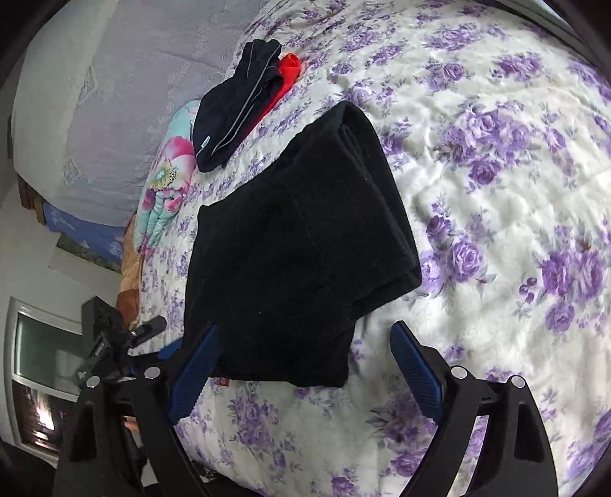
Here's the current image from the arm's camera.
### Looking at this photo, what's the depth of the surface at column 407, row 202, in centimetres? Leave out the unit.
13

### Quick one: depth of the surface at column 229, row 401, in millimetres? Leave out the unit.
198

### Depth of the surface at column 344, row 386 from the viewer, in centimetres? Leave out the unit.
12

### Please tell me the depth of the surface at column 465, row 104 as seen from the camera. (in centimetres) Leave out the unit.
11

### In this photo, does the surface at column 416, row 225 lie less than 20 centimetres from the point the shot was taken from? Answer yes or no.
Yes

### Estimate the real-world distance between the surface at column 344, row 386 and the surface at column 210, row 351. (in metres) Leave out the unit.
0.08

